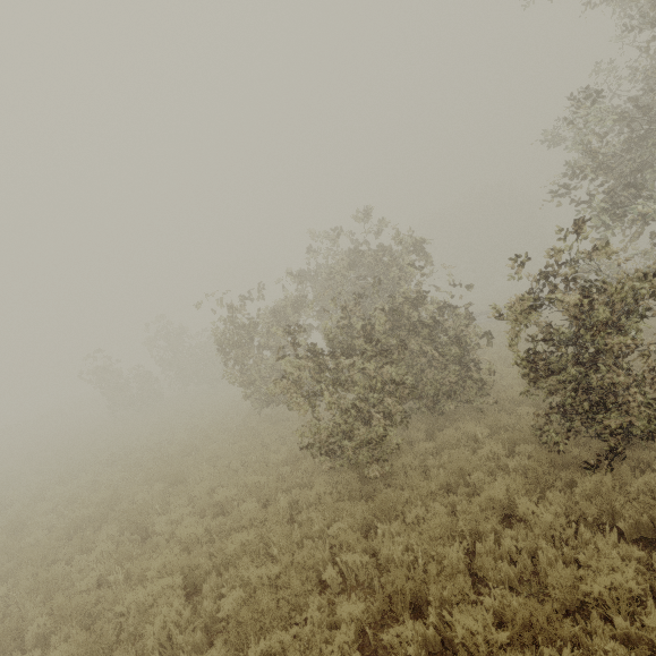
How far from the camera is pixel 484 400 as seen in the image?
9.84 meters

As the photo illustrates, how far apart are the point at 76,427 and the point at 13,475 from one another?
42.7 feet

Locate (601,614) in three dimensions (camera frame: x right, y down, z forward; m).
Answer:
(3.24, 3.41, 4.36)

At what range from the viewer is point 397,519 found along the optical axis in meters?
6.72

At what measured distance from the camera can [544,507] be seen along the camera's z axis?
20.2ft

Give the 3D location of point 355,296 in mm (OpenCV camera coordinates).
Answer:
(706, -827, 9608)

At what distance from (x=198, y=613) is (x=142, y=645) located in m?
0.85

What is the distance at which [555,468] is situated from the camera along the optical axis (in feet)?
22.8

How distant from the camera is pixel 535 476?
6.72 meters

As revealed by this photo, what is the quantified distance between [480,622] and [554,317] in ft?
71.9

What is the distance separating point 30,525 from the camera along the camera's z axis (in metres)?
10.00

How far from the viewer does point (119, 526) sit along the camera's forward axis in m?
8.82

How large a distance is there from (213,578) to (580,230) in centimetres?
824

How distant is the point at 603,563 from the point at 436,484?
3.20 metres

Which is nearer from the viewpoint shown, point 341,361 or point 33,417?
point 341,361

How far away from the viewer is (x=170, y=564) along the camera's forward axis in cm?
659

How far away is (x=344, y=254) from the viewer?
14.9 meters

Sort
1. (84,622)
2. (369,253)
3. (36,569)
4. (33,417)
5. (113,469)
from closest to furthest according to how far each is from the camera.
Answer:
(84,622), (36,569), (369,253), (113,469), (33,417)

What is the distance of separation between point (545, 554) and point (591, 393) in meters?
3.28

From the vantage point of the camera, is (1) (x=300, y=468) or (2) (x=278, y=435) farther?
(2) (x=278, y=435)

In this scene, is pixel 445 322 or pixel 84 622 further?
pixel 445 322

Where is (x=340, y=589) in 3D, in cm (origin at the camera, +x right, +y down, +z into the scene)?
(19, 407, 557)

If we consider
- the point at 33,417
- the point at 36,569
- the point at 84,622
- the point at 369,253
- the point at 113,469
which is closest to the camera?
the point at 84,622
